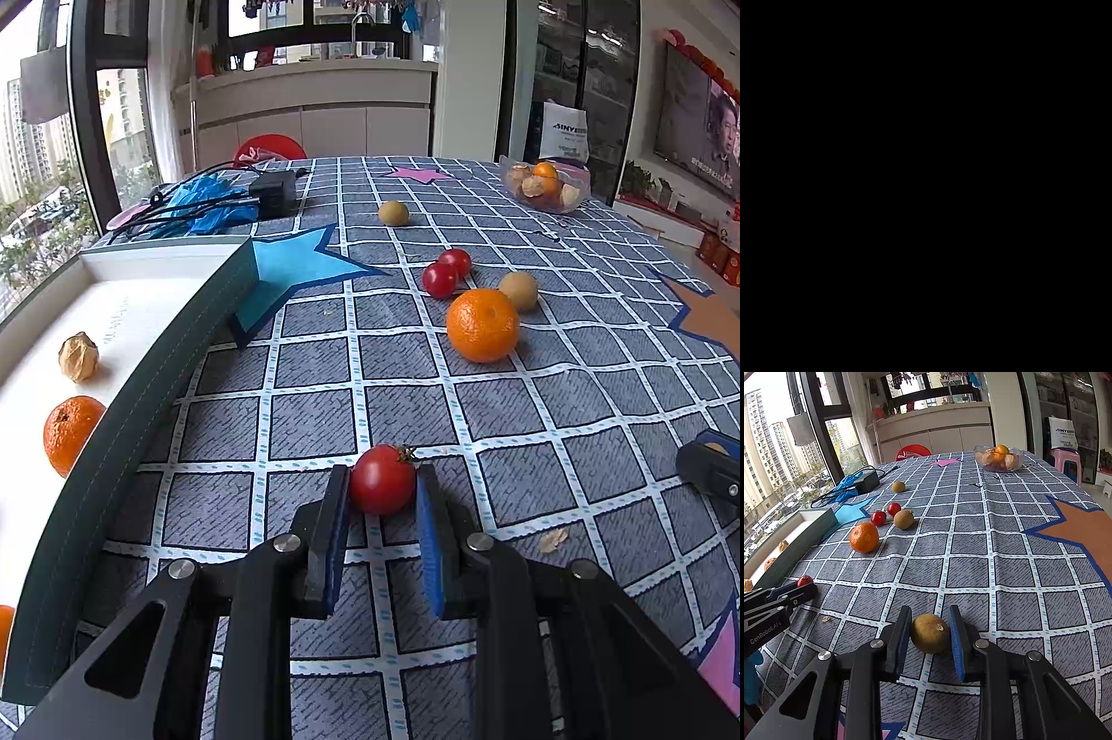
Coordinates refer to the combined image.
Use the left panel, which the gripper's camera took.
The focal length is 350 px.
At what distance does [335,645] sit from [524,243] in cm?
32.5

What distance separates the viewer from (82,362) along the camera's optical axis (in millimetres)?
149

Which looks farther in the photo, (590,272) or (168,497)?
(590,272)

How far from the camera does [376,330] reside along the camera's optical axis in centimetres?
19.1

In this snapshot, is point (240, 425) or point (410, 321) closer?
point (240, 425)

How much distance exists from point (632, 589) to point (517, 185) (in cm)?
43.0

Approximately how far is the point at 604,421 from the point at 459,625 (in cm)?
11.8

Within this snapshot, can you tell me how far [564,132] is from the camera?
1195 millimetres

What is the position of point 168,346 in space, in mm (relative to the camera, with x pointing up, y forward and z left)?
(12, 145, 94)

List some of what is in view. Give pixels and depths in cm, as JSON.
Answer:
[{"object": "red cherry tomato", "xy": [383, 479], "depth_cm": 10.7}, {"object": "brown fruit", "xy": [518, 291], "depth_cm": 19.4}, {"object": "green-walled white tray", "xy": [123, 393], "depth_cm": 11.5}, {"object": "husk scrap", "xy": [554, 539], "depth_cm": 10.5}]

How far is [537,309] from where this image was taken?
0.681 ft

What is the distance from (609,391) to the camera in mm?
156

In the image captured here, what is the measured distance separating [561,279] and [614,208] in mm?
2341

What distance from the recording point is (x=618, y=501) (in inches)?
4.43

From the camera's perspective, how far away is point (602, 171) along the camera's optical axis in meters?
1.590

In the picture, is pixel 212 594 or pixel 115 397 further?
pixel 115 397

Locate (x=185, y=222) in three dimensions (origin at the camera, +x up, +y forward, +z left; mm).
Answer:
(160, 317, 200)

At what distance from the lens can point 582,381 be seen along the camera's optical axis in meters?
0.161
